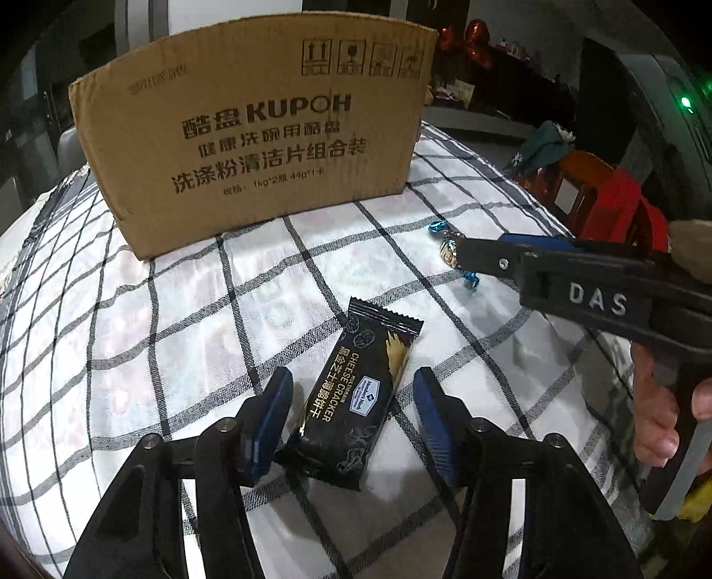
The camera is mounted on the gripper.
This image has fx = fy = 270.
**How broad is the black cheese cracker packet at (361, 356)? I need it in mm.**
It measures about 36 mm.

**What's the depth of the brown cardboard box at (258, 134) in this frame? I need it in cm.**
About 13.5 cm.

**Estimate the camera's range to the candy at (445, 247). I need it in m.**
Around 0.188 m.

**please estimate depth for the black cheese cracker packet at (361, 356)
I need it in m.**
0.131 m.

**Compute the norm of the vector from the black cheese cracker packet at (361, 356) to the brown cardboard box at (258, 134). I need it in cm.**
approx 14.1 cm

